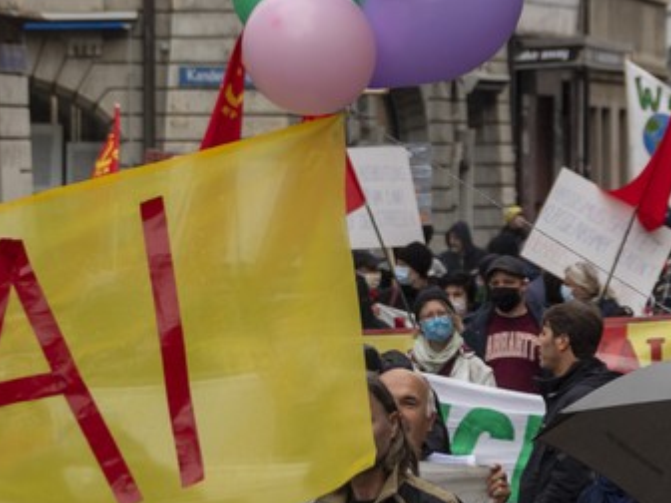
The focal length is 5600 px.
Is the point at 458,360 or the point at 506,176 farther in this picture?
the point at 506,176

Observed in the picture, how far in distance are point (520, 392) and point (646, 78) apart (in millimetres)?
24334

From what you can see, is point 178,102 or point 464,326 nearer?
point 464,326

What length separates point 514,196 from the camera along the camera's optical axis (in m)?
76.8

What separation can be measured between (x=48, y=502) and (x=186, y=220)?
0.79 meters

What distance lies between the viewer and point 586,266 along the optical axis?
101ft

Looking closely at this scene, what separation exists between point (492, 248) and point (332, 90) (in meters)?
31.0

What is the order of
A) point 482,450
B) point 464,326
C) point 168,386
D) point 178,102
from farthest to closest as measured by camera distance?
point 178,102
point 464,326
point 482,450
point 168,386

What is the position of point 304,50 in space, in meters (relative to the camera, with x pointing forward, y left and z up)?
(14.23, 0.08, 0.51)

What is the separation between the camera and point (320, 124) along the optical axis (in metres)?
13.9

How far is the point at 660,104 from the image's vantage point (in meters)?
51.3

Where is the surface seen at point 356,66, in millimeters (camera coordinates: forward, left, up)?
(14433, -54, 476)

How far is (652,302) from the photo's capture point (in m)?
35.5

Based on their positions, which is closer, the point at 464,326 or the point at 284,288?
the point at 284,288

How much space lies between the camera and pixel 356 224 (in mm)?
35443

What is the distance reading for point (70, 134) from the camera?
58481 millimetres

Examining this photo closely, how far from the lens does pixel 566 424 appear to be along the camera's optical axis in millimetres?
14379

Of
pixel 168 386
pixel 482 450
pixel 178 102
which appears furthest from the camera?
pixel 178 102

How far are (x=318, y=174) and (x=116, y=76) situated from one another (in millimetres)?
43406

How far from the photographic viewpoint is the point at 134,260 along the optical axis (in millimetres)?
13917

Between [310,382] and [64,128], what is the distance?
44830mm

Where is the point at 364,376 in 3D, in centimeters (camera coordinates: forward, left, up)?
(1379, -7, -31)

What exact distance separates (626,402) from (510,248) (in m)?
31.0
